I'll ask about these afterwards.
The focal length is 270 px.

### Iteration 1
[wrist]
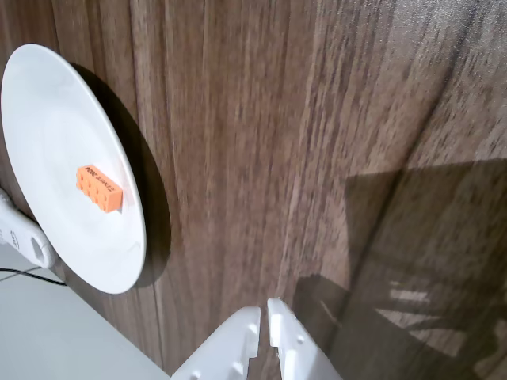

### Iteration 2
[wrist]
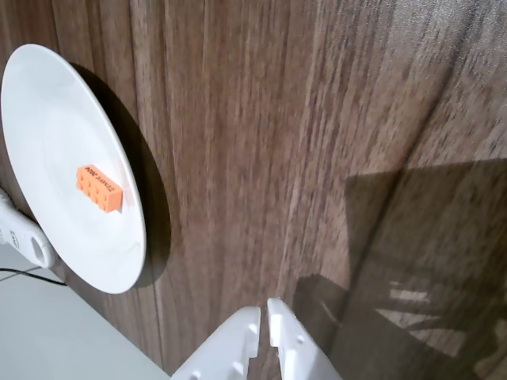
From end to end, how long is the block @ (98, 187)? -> 4.2 cm
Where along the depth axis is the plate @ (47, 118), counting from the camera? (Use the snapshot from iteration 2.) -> 22.6 cm
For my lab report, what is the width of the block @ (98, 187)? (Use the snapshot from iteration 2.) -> 2.0 cm
